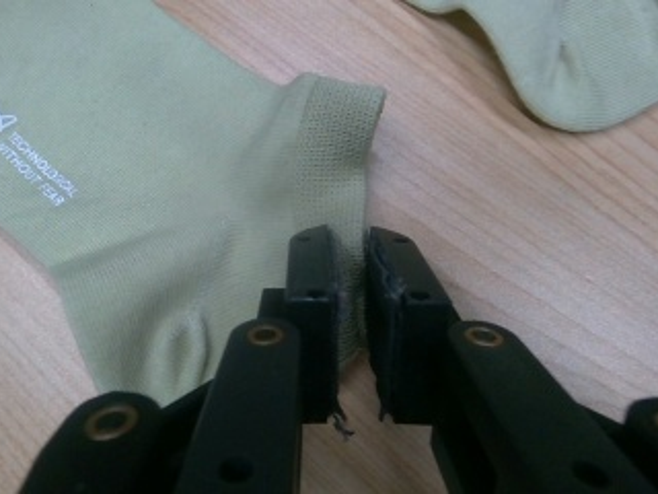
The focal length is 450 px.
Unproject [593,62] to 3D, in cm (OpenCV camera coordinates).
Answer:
(7.7, -5.4, 13.4)

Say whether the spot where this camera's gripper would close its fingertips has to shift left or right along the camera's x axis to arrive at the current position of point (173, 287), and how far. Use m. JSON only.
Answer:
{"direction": "left", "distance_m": 0.036}

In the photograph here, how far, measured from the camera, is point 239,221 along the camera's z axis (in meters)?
0.099

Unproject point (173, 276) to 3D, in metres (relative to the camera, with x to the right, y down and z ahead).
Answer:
(-0.034, 0.006, 0.094)

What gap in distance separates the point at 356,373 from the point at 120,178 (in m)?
0.080

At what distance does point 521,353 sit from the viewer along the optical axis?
6.7cm

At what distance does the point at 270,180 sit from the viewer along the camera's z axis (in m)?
0.100

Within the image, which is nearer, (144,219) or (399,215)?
(144,219)

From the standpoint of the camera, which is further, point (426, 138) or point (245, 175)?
point (426, 138)

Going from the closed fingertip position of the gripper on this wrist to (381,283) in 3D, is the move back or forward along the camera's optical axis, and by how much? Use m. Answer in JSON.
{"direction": "back", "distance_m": 0.031}

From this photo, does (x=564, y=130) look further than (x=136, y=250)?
Yes

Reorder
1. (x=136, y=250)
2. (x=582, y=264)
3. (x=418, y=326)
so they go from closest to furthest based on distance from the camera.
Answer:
(x=418, y=326) < (x=136, y=250) < (x=582, y=264)

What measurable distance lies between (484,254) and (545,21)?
7.6cm

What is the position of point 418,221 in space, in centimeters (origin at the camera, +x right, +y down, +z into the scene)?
(2.3, -0.7, 11.9)

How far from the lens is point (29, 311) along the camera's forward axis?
109mm

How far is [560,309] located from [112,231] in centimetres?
11.0

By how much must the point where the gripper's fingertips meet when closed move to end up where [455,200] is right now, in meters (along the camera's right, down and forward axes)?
(0.031, -0.019, 0.008)

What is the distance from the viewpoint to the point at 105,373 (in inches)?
3.56

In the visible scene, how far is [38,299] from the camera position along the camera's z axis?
0.110 meters

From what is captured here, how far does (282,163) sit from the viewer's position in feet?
0.321

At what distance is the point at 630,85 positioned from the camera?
132mm

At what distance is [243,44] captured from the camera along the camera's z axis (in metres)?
0.131

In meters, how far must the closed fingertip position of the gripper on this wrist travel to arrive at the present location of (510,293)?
0.044

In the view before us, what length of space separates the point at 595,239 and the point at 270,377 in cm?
9.9

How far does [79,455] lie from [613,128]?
145mm

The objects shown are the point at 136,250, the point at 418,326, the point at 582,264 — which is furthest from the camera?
the point at 582,264

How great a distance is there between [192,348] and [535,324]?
8.3 centimetres
